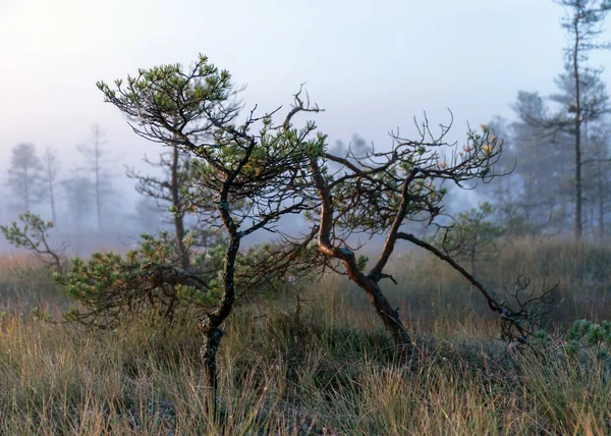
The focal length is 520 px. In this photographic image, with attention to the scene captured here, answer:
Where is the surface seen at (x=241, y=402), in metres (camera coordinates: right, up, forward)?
(-0.43, -1.24, 3.48)

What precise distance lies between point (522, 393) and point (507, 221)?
615 inches

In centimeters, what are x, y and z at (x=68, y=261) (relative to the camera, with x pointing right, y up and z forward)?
(-539, -99, 1181)

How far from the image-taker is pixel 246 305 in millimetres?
6488

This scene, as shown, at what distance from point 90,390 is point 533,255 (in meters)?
11.5

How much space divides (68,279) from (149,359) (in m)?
1.57

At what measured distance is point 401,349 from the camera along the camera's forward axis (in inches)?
195

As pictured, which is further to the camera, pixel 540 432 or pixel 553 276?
pixel 553 276

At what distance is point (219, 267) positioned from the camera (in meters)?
6.28

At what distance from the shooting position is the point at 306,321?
5.46m

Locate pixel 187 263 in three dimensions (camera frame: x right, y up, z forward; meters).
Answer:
(-2.17, -0.84, 9.56)

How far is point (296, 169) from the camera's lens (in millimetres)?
3391

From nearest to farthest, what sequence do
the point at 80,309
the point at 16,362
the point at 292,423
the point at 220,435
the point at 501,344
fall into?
1. the point at 220,435
2. the point at 292,423
3. the point at 16,362
4. the point at 501,344
5. the point at 80,309

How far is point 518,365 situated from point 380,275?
1527mm

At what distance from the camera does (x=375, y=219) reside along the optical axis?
6137 millimetres

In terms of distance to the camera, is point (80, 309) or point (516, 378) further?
point (80, 309)

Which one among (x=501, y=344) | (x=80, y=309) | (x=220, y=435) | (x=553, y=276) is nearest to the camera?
(x=220, y=435)

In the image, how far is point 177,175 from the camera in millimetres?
9648

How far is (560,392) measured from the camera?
354cm

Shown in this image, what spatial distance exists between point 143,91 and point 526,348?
372cm

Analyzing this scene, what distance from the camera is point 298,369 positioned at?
4.61 m

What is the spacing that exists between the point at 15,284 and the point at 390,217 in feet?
25.8

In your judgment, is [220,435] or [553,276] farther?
[553,276]
